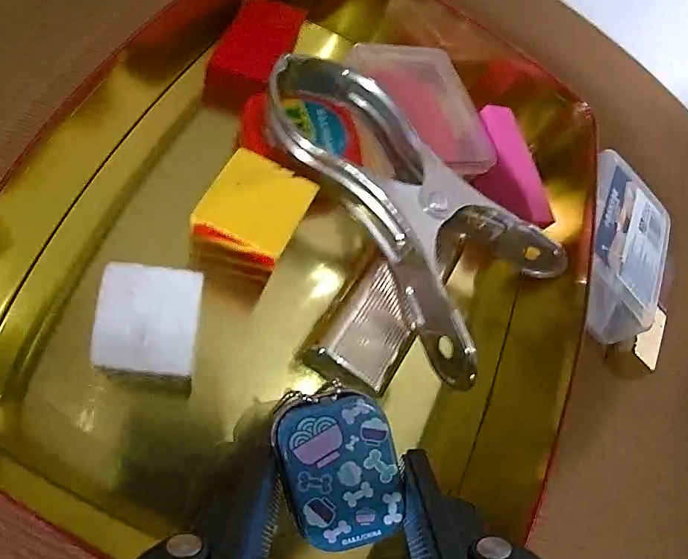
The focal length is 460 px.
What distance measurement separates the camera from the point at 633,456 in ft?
0.821

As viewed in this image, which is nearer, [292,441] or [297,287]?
[292,441]

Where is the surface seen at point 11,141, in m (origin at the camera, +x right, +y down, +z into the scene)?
(-0.180, -0.081, 0.196)

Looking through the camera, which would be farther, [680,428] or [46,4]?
[680,428]

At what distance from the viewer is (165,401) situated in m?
0.177

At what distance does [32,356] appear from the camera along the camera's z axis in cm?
16.4

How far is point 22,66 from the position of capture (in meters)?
0.211

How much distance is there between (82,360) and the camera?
0.171 m

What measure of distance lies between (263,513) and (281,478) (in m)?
0.018

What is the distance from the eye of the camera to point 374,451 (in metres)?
0.104

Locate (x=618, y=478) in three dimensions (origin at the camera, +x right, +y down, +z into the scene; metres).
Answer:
(0.181, 0.125, 0.241)

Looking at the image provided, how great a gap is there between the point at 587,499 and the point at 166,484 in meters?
0.238

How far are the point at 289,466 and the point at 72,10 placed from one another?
317 mm

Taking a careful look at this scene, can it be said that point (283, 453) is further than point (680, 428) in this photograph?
No

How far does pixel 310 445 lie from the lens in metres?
0.105

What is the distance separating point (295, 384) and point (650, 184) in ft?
1.218

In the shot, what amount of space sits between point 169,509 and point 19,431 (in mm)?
74

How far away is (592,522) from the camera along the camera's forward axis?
225 mm

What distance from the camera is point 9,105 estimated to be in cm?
20.1

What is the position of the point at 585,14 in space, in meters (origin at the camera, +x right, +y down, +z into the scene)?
(0.242, -0.275, 0.363)

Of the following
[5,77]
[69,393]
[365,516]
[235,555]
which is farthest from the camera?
[5,77]

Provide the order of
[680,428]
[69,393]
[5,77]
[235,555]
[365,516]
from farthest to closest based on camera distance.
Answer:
[680,428] → [5,77] → [69,393] → [365,516] → [235,555]

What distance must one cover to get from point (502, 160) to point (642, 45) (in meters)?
0.325
